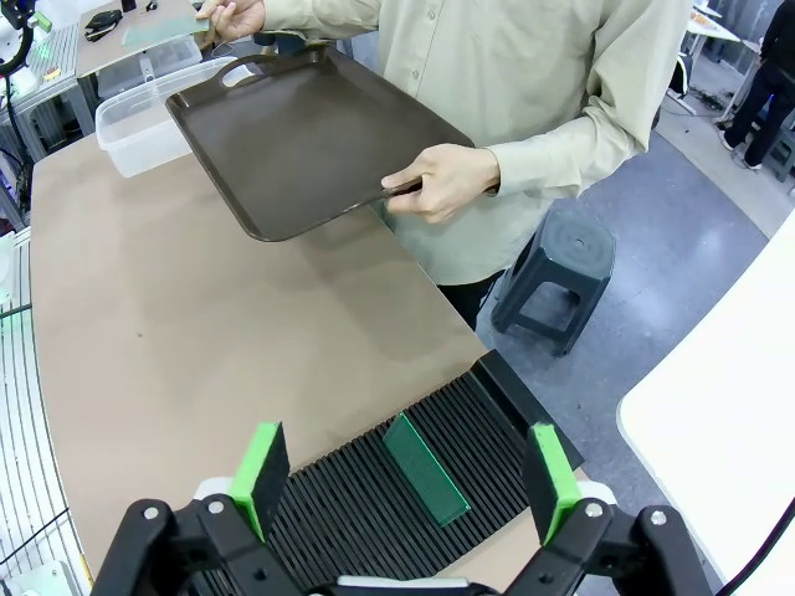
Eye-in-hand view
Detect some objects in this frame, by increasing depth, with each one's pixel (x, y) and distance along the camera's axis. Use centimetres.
1. black ribbed rack: [352, 510]; 44.8 cm
2. white table: [712, 424]; 54.3 cm
3. clear plastic bin: [134, 127]; 79.5 cm
4. dark gray plastic stool: [573, 251]; 135.1 cm
5. clear plastic bin: [179, 54]; 175.6 cm

